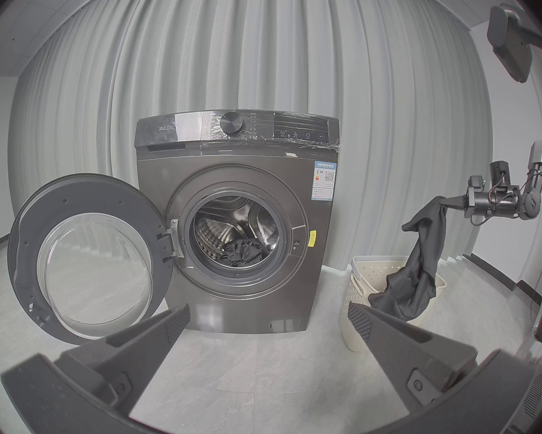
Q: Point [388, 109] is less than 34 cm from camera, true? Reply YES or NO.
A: NO
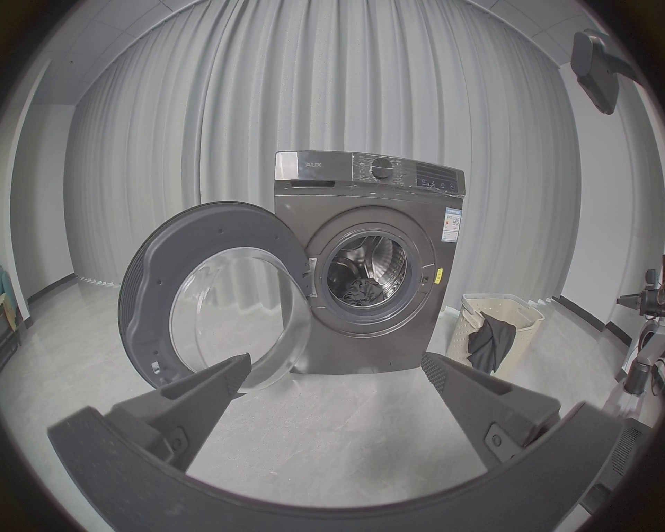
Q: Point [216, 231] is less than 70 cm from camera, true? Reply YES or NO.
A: YES
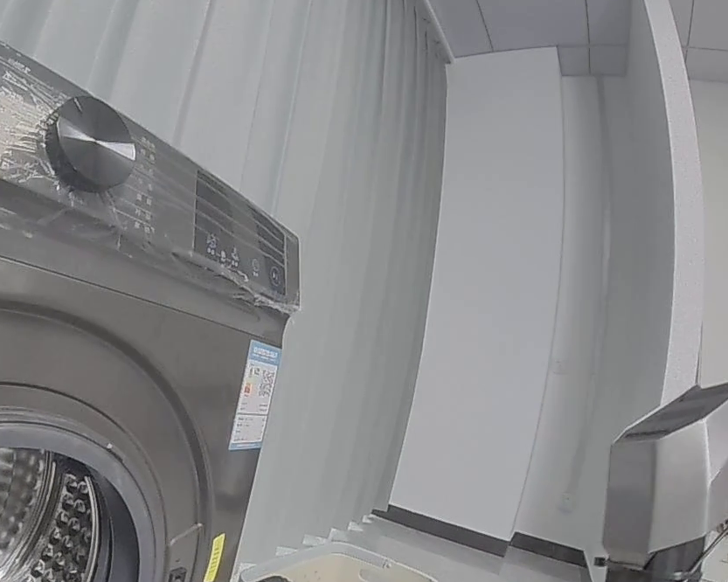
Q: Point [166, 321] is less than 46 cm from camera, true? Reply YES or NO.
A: YES
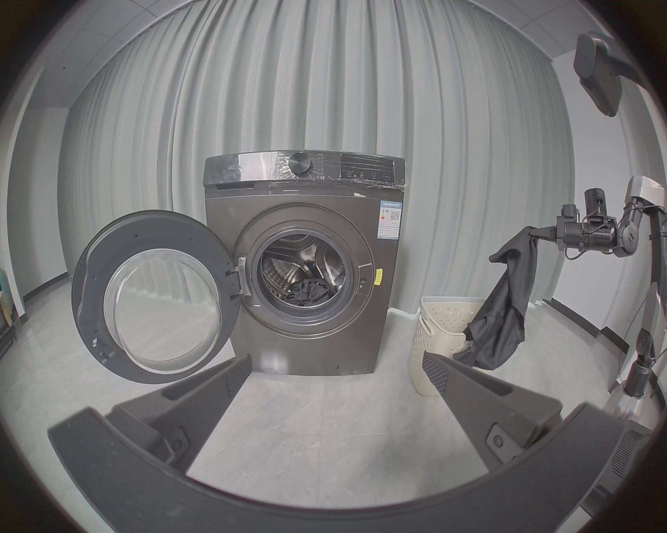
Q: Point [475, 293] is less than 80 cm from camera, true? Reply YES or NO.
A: NO
